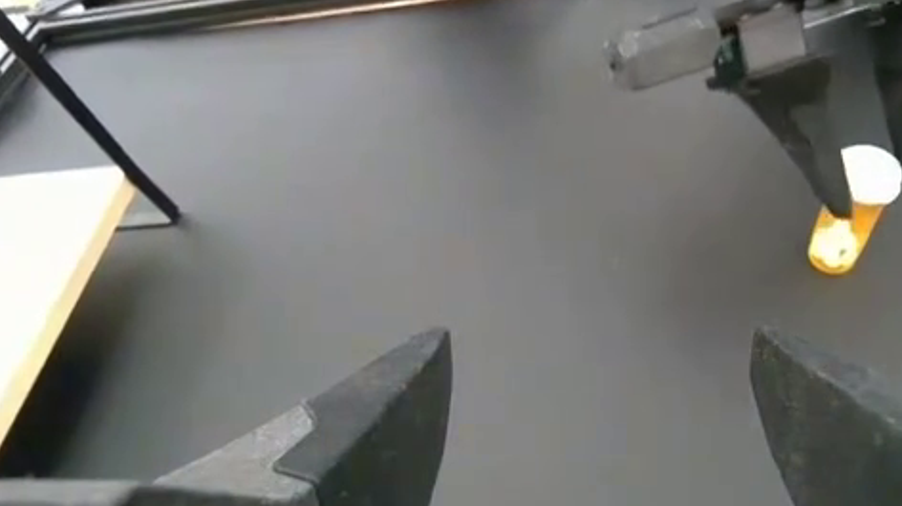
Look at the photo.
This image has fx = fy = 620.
Relative to my fingers, the white cap located at column 872, row 165 is on my right.
Ignoring sideways offset, the white cap located at column 872, row 165 is ahead of the fingertips along the gripper's pointing direction by 16 centimetres.
